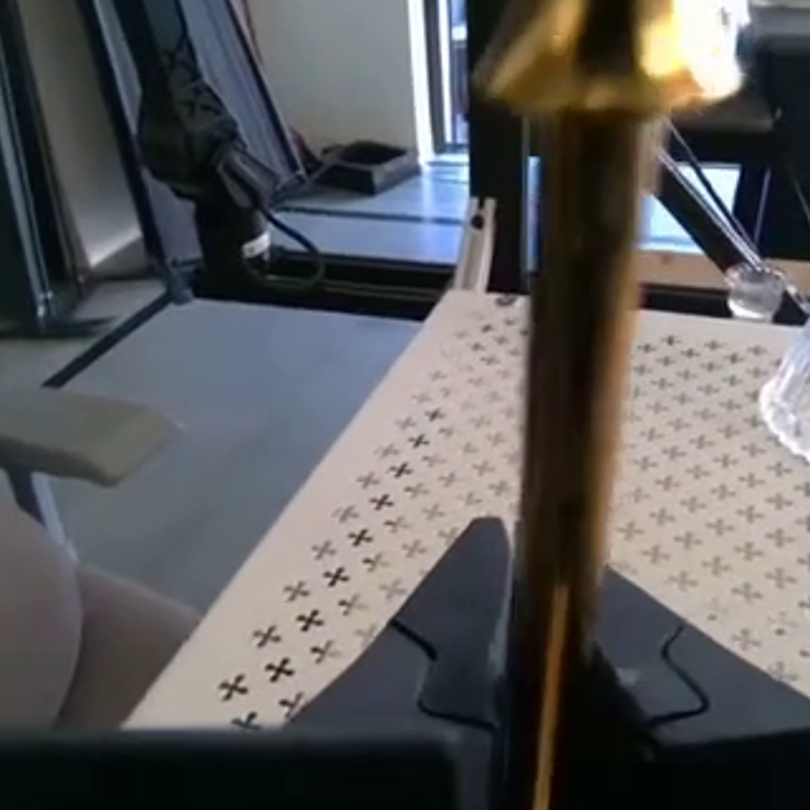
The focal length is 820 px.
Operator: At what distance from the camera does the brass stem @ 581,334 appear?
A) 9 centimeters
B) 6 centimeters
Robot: B)
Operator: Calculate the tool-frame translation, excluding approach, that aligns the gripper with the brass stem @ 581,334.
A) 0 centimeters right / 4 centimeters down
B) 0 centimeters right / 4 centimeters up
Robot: B)
